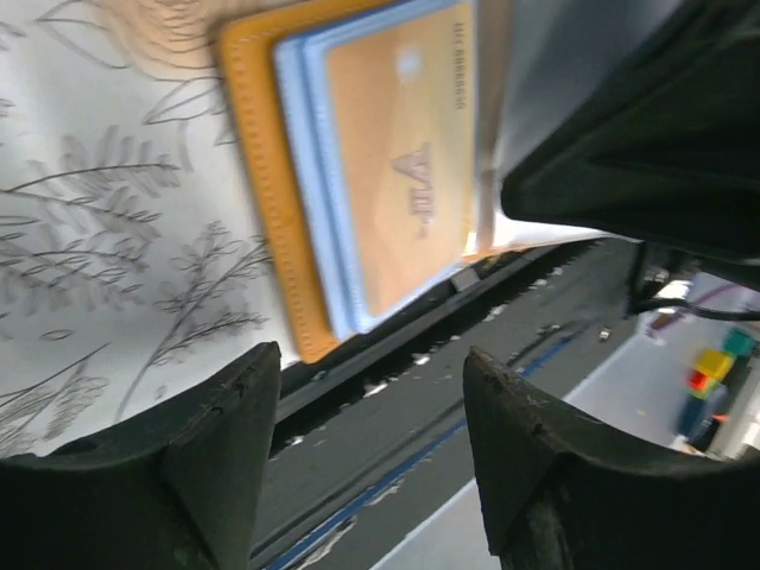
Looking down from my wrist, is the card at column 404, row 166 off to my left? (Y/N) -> N
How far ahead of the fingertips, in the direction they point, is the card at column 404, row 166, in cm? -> 5 cm
